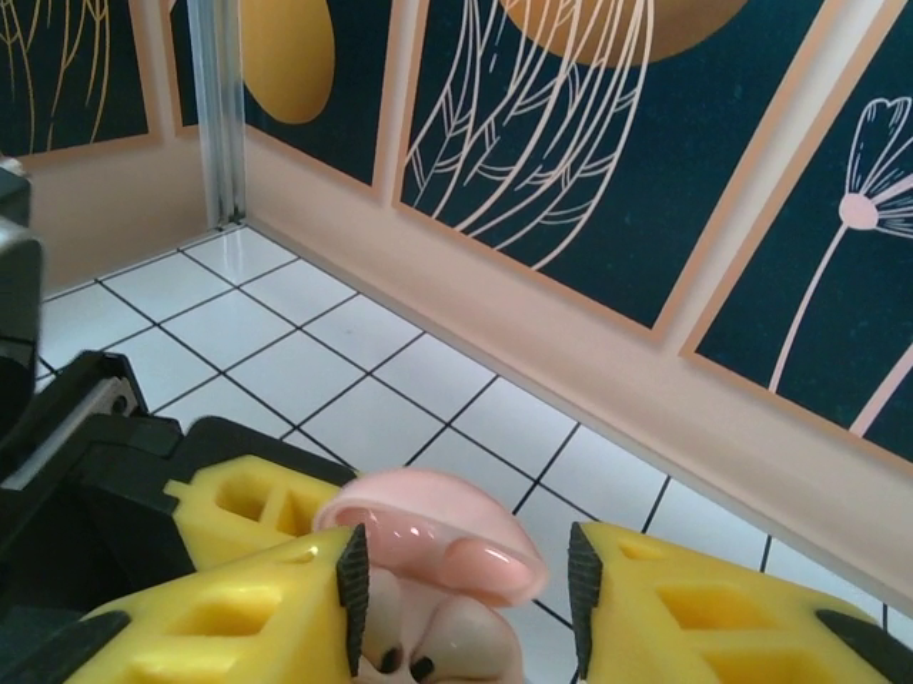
**Question:** What's the spacing between the jaw tips and the lid at [435, 532]? Reply in plain English.
**Answer:** The fingertips are 0.015 m from the lid at [435, 532].

